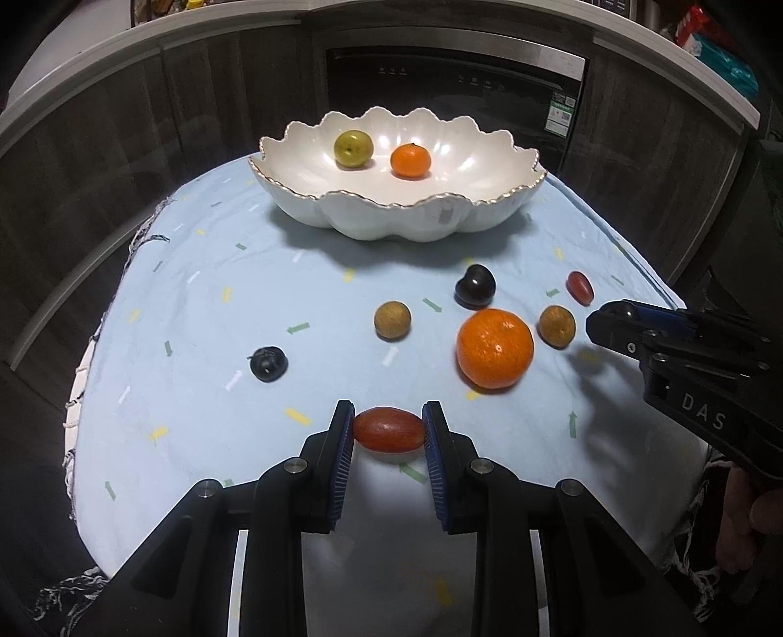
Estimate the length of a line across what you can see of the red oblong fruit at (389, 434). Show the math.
True span ~ 1.8 cm
Edges: (389, 406), (389, 453)
Span in the image = 453 - 406 = 47 px
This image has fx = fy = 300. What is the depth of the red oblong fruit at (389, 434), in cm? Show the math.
Distance = focal length * true span / span in the image = 300 * 1.8 / 47 = 11.5 cm
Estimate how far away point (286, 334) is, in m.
0.184
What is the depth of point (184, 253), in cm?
23.7
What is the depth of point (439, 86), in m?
0.449
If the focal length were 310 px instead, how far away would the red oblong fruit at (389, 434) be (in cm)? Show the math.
Distance = focal length * true span / span in the image = 310 * 1.8 / 47 = 11.9 cm
